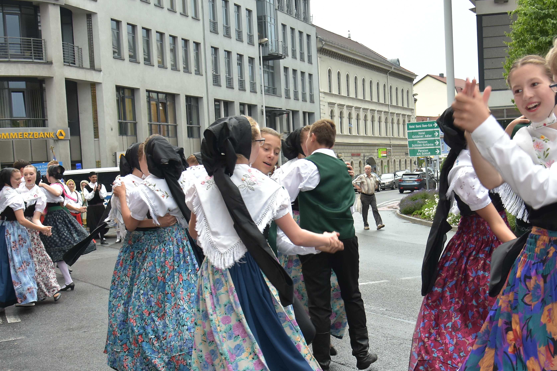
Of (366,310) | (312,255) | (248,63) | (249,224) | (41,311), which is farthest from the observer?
(248,63)

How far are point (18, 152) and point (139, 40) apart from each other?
34.0 ft

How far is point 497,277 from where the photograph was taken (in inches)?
121

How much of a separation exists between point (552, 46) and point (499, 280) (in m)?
0.95

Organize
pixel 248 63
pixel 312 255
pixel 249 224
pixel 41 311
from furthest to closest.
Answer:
pixel 248 63, pixel 41 311, pixel 312 255, pixel 249 224

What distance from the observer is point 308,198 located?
5.81 m

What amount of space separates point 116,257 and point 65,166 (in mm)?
24802

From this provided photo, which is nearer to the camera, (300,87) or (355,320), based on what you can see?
(355,320)

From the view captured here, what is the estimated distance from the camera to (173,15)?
48.4 m

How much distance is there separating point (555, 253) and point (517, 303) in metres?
0.24

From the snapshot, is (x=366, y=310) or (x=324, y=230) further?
(x=366, y=310)

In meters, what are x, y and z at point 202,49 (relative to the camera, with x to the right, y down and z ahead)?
(-4.98, -8.93, 51.59)

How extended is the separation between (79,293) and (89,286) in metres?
0.81

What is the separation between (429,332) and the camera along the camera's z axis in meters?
4.35

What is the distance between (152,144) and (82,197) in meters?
17.3

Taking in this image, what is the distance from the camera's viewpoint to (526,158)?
2.50 m

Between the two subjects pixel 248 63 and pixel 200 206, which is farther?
pixel 248 63

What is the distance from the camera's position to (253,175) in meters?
4.12

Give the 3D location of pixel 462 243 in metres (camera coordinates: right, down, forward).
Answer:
(1.09, 0.35, 4.47)

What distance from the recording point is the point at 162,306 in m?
5.72

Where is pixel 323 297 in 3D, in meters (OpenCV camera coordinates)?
(0.34, 0.84, 5.73)

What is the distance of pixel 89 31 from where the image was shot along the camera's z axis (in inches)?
1628

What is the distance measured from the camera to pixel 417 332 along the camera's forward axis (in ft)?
14.5
